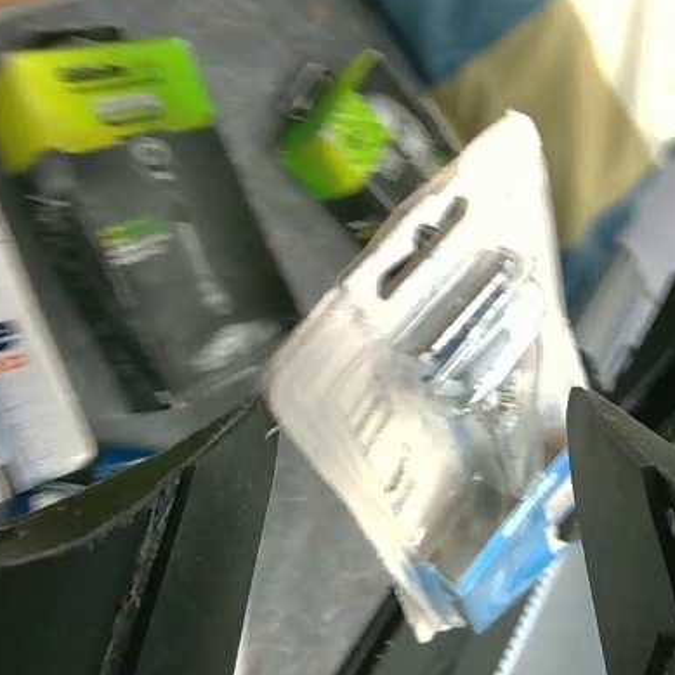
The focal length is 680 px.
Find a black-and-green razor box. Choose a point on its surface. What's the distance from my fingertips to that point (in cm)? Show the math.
Where the fingertips would meet: at (420, 404), depth ≈ 14.9 cm
Black-and-green razor box: at (99, 127), depth ≈ 33.4 cm
Forward = object depth − fingertip depth = 33.4 − 14.9 = 18.5 cm
Right of the fingertips ≈ -16.1 cm
Down from the fingertips ≈ -11.4 cm
Total distance = √(forward² + right² + down²) = √(18.5² + (-16.1)² + (-11.4)²) = 27.0 cm
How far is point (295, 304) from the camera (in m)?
0.404
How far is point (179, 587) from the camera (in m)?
0.092
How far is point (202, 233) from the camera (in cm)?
36.6
